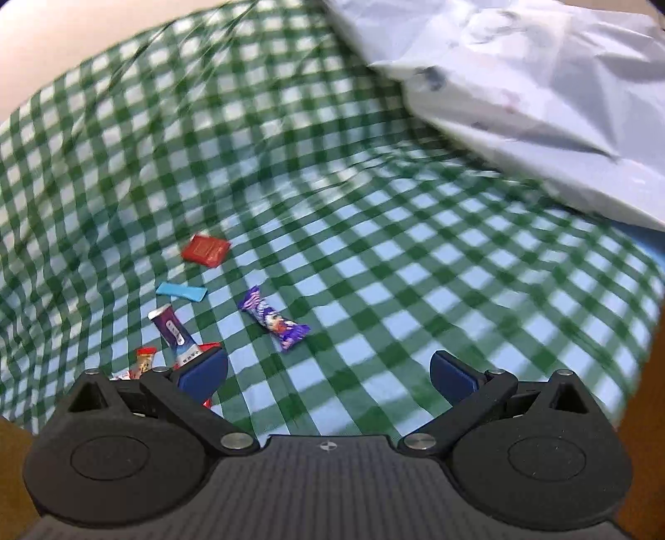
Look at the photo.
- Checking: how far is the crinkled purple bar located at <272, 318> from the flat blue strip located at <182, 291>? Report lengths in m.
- 0.186 metres
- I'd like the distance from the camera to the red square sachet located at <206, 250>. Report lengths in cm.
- 48.7 centimetres
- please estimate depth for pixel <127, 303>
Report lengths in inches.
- 17.7 inches
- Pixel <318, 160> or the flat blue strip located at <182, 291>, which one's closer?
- the flat blue strip located at <182, 291>
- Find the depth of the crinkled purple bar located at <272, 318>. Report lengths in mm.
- 343 millimetres
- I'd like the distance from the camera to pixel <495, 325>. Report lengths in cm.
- 30.0 centimetres
